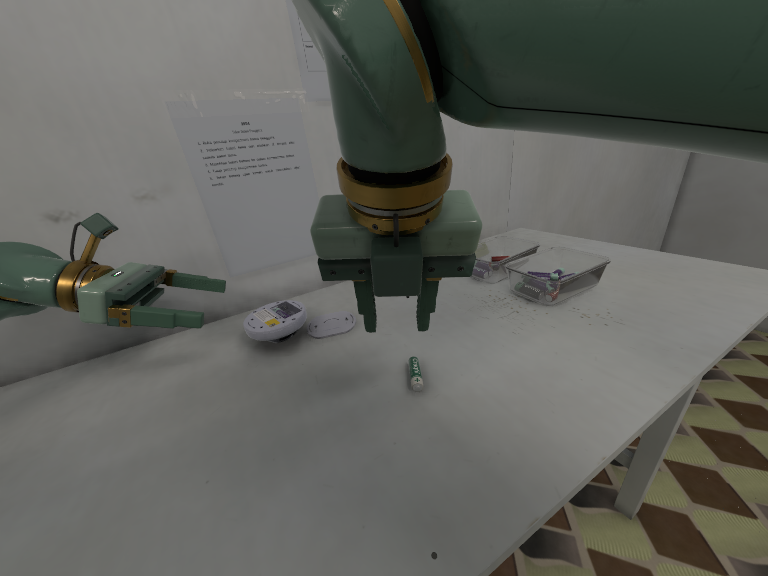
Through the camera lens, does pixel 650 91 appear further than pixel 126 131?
No

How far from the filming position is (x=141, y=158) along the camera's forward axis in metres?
0.45

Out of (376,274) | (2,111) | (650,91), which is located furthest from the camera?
(2,111)

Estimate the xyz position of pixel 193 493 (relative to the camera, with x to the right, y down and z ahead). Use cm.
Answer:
(-17.4, 18.8, 26.0)

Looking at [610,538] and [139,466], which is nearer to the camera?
[139,466]

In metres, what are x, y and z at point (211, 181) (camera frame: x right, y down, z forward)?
(-0.303, -0.187, 0.501)

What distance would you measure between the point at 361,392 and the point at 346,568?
0.16 meters

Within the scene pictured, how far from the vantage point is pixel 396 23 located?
9.9 cm

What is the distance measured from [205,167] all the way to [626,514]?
4.428ft

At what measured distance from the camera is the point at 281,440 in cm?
30.0

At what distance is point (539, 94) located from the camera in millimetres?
93

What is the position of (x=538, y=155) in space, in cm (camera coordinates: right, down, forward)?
(48.7, -41.7, 89.7)

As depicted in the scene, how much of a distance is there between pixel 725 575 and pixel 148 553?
1215 mm

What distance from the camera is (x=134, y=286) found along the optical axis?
367mm

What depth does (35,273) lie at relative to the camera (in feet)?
1.12

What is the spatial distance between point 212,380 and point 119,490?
0.14 metres

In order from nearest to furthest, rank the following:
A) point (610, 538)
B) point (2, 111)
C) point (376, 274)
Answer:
1. point (376, 274)
2. point (2, 111)
3. point (610, 538)

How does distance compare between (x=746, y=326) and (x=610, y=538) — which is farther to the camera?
(x=610, y=538)

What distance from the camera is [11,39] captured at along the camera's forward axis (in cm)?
35.5

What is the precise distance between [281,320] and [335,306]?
0.433ft

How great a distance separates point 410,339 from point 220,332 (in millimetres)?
348

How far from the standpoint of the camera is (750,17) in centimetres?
6.4

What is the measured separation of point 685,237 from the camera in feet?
5.12
